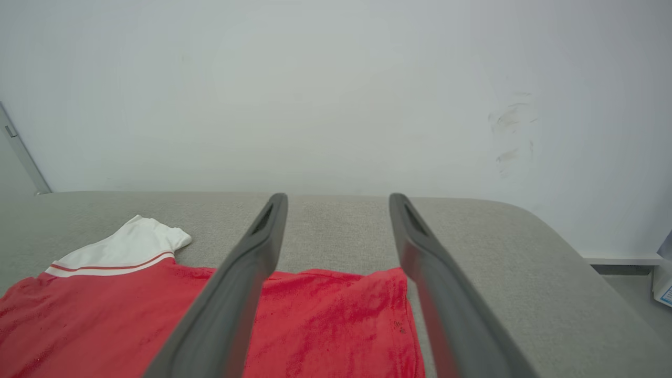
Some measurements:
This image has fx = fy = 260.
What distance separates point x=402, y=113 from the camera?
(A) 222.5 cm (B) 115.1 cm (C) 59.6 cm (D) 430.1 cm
C
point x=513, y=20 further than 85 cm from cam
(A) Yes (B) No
B
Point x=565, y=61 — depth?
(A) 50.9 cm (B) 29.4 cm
A
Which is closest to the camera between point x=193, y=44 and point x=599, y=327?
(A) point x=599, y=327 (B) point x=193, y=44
A
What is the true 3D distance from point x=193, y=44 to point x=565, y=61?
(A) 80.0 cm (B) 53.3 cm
A
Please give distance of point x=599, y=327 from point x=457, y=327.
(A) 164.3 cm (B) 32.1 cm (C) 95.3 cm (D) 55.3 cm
B
